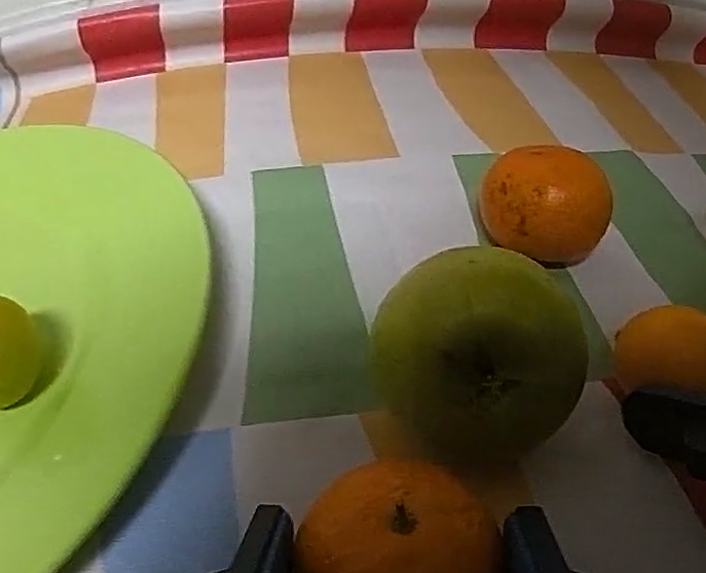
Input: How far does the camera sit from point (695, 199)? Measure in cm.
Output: About 23.3 centimetres
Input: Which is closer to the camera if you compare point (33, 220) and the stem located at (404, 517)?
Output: The stem located at (404, 517)
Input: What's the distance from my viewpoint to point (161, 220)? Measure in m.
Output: About 0.188 metres
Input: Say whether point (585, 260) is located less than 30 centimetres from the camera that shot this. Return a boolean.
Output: True
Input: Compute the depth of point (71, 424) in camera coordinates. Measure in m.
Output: About 0.141 metres
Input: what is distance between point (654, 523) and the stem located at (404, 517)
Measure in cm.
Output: About 7.4 centimetres
